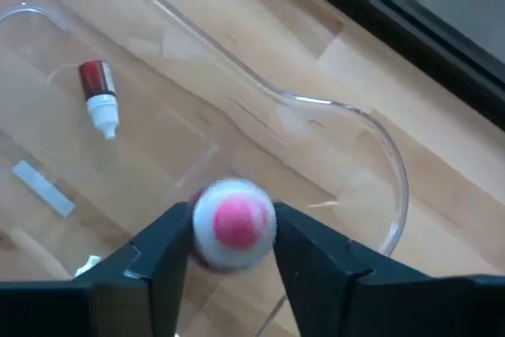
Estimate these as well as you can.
In image coordinates, the gripper lies on the following side of the red-capped bottle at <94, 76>: right.
As seen in the photo, from the white cap at <101, 104> the gripper is off to the right.
